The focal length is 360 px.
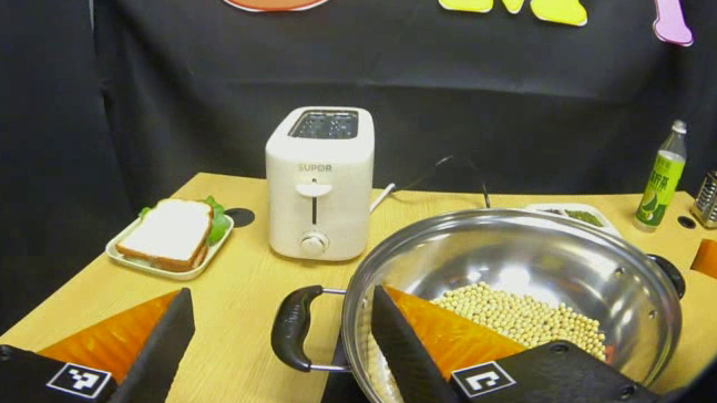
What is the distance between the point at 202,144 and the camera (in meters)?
0.667

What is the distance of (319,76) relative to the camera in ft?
2.002

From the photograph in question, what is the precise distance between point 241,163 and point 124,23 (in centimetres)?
42.0

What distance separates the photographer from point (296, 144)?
37.6 cm

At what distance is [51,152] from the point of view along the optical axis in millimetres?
463

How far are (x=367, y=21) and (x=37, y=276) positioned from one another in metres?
0.864

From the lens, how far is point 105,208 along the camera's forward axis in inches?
23.83

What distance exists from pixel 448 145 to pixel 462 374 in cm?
63.9

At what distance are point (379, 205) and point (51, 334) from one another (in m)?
0.502

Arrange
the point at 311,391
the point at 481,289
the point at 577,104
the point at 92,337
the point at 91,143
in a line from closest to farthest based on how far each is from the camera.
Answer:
the point at 92,337 → the point at 311,391 → the point at 481,289 → the point at 91,143 → the point at 577,104

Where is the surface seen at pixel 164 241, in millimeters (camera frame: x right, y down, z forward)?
(-228, 63, 379)

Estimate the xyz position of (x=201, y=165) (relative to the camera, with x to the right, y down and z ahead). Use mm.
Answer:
(-331, -80, 692)

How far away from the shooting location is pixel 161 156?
2.152 ft

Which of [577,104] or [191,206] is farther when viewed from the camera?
[577,104]

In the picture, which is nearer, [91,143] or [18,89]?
[18,89]

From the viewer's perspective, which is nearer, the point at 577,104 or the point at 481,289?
the point at 481,289

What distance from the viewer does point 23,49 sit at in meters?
0.345

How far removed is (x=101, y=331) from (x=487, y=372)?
0.392 feet

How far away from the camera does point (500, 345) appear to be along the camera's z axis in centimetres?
10.3

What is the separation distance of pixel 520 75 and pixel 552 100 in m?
0.097

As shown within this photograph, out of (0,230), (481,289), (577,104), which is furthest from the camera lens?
(577,104)

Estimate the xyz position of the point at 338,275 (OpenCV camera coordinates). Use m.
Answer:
(-0.021, 0.099, 0.412)

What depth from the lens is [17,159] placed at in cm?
39.8
